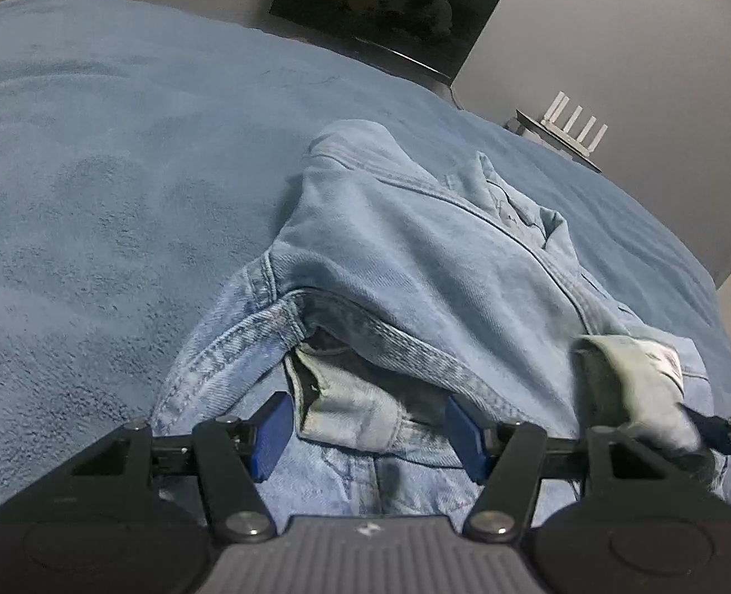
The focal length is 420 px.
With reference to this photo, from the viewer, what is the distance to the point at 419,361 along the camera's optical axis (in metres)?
0.176

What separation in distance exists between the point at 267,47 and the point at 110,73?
0.329 meters

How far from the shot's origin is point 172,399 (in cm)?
13.4

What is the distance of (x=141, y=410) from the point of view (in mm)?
131

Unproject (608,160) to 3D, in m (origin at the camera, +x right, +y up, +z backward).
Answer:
(1.175, 0.666, -1.674)

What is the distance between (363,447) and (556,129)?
187.6cm

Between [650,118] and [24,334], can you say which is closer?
[24,334]

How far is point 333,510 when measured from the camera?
5.78 inches

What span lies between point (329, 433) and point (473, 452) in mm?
76

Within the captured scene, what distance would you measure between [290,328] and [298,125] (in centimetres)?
28.5

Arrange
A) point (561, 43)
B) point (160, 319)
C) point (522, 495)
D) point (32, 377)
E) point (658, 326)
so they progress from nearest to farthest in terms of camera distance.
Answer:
point (522, 495)
point (32, 377)
point (160, 319)
point (658, 326)
point (561, 43)

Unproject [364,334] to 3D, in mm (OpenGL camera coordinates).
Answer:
(0, -16, -180)

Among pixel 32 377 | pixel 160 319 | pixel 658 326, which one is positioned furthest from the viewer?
pixel 658 326

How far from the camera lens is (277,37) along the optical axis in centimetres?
64.6

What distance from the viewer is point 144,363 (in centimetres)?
14.4

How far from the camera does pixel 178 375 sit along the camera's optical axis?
5.53 inches

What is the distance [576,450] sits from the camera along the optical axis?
0.292 feet

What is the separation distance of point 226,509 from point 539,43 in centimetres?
192.3

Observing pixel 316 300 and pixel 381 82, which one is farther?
pixel 381 82

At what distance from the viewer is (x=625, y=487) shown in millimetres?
61

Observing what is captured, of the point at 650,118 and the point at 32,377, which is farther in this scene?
the point at 650,118

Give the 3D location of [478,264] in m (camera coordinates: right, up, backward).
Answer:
(0.063, 0.018, -0.223)

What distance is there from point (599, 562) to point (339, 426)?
0.134m
